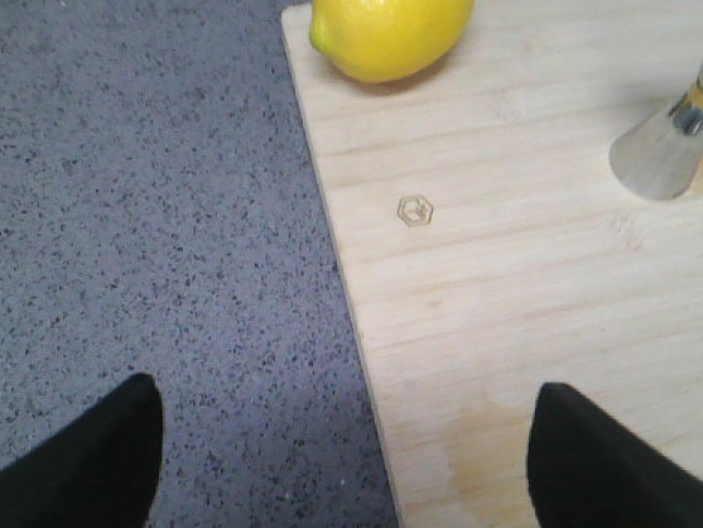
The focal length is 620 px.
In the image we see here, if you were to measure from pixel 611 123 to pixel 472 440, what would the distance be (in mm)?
183

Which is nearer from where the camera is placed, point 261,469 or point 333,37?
point 261,469

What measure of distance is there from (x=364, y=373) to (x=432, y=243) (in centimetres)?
6.7

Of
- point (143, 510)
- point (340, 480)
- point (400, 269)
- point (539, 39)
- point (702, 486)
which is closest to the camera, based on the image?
point (702, 486)

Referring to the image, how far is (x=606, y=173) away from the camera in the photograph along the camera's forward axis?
0.308 metres

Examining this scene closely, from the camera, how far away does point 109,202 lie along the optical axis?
0.305m

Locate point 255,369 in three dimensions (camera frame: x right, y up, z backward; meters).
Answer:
(-0.042, -0.046, -0.273)

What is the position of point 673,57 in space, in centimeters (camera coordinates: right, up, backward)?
(18.0, 11.5, -34.8)

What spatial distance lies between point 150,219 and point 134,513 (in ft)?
0.723

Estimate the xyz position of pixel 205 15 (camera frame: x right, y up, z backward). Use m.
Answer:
(-0.085, 0.145, -0.361)

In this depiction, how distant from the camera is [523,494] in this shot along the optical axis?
241mm

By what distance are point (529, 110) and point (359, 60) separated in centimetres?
9.6

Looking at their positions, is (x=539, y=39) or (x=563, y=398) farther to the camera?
(x=539, y=39)

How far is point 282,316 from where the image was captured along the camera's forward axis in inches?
11.20

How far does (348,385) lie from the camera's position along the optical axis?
0.273 metres

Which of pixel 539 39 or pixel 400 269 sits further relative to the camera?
pixel 539 39

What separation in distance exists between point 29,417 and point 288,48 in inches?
8.48

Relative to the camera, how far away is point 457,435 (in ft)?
0.814

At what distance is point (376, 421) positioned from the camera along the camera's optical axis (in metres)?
0.256

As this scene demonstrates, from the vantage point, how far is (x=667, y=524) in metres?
0.074

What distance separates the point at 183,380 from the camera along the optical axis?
0.270m

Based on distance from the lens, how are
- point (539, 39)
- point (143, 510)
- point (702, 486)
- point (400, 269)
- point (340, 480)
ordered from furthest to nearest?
point (539, 39) → point (400, 269) → point (340, 480) → point (143, 510) → point (702, 486)

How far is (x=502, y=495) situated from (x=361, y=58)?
0.196 metres
